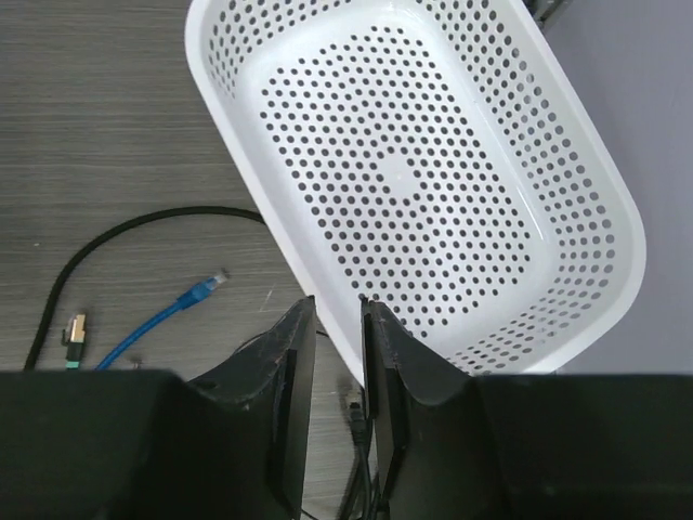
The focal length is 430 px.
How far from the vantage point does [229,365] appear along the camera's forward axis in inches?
3.44

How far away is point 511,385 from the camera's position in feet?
0.111

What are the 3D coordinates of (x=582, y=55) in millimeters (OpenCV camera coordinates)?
(220, -191, 394)

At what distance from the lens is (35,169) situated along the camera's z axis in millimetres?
345

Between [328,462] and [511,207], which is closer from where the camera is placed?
[328,462]

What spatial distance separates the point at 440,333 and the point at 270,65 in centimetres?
27.8

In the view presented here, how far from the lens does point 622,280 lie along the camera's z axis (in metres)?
0.305

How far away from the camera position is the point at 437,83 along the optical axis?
1.284ft

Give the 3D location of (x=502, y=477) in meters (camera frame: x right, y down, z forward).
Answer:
(0.012, 0.017, 0.032)

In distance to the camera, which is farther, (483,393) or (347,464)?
(347,464)

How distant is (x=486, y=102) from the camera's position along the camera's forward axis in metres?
0.384

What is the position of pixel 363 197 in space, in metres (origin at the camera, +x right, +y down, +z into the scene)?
(0.013, -0.054, 0.373)

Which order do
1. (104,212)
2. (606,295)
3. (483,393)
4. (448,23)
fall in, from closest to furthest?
(483,393)
(606,295)
(104,212)
(448,23)

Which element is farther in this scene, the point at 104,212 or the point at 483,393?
the point at 104,212

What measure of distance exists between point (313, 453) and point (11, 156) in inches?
13.73

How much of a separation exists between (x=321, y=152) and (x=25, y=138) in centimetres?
24.4

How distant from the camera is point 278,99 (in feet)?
1.220

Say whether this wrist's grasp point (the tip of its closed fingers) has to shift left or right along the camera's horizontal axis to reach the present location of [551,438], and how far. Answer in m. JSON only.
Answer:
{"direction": "right", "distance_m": 0.018}

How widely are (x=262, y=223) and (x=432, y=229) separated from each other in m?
0.149

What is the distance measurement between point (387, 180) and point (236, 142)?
0.475 feet

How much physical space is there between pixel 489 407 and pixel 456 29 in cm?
41.4

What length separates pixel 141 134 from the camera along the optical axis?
1.176 feet

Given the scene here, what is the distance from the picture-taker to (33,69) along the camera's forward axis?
1.157 ft

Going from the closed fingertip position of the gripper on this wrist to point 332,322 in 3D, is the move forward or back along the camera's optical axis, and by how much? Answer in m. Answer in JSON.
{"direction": "forward", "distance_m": 0.127}

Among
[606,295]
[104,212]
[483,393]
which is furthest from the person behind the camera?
[104,212]

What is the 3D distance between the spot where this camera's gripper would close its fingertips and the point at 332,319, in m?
0.129

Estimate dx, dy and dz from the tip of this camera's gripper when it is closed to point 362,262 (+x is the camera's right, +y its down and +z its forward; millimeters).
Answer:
(15, -15, 216)
